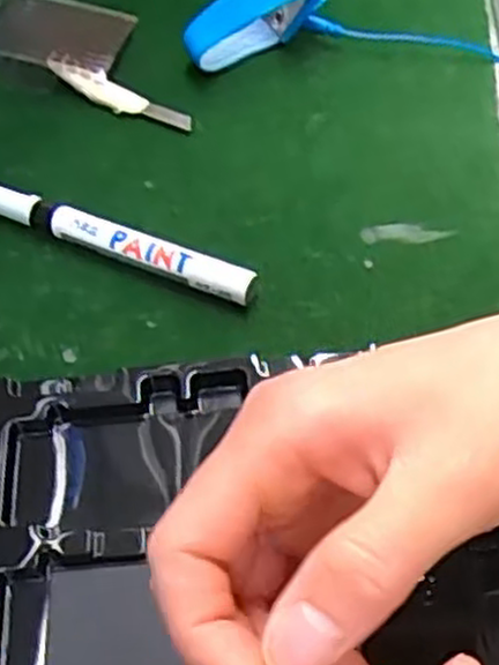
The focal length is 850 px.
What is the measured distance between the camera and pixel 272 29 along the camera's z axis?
0.475 meters

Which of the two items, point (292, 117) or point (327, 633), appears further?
point (292, 117)

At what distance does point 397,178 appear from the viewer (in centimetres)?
42.2

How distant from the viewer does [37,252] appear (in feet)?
1.314

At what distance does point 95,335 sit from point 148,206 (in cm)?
7.8

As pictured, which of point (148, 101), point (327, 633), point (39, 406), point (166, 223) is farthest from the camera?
point (148, 101)

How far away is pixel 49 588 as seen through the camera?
0.296m

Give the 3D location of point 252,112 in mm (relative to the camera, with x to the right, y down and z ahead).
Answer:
(1, -112, 453)

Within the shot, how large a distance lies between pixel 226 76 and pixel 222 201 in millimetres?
89

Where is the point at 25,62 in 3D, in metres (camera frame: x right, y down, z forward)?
(-0.116, -0.138, 0.454)

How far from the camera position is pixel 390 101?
0.455 meters

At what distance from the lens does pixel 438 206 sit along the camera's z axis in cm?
40.9

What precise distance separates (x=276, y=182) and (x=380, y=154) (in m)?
0.054

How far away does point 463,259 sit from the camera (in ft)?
1.281

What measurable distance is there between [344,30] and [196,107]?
0.090 metres

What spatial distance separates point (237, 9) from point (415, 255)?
0.165 m

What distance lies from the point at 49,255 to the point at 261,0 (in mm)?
175

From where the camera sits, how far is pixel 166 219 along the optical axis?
0.411 meters

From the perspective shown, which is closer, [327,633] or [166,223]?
[327,633]

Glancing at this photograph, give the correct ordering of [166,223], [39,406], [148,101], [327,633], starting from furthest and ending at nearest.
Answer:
1. [148,101]
2. [166,223]
3. [39,406]
4. [327,633]

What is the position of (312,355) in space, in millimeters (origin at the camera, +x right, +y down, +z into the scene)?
(26, 10, 354)

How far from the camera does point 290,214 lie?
409mm

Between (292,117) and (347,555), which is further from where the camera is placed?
(292,117)
